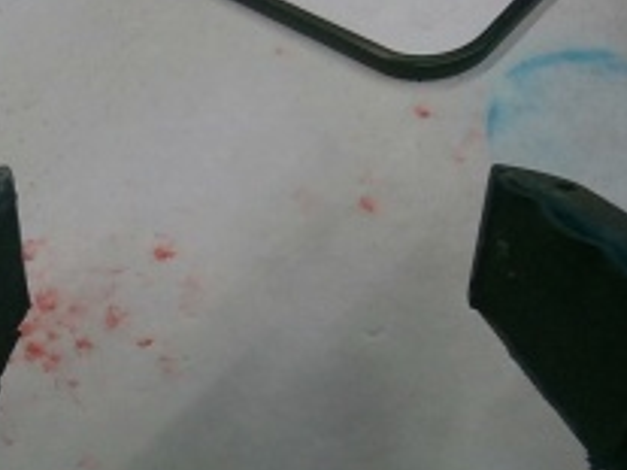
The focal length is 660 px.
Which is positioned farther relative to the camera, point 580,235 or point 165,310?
point 165,310

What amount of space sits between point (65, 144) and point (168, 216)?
0.038m

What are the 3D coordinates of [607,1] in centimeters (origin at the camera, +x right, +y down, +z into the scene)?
(7.1, -5.7, 17.5)

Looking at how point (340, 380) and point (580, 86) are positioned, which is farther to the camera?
point (580, 86)

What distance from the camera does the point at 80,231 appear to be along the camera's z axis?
145 millimetres

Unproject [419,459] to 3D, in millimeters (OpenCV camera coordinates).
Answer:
(18, 39, 117)

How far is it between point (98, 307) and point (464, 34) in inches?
4.32

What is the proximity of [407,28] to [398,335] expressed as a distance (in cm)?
8.2

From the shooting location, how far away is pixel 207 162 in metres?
0.154

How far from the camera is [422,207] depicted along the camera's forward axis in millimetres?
145

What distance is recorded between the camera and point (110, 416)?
0.122 m

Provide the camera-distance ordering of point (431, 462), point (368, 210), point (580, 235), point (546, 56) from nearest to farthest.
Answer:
point (580, 235)
point (431, 462)
point (368, 210)
point (546, 56)

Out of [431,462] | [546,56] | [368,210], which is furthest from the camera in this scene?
[546,56]

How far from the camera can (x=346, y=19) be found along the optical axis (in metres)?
0.174

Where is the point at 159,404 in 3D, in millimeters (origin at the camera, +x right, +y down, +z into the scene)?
(-30, 33, 123)

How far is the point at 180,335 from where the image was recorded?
0.131m

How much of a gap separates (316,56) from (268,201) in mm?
46

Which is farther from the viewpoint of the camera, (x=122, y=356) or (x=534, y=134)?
(x=534, y=134)

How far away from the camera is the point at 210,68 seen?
17.1 cm

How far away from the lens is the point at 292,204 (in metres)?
0.147

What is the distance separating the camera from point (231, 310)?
0.438ft

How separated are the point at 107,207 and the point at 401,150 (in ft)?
0.225

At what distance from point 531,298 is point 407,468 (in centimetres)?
3.9
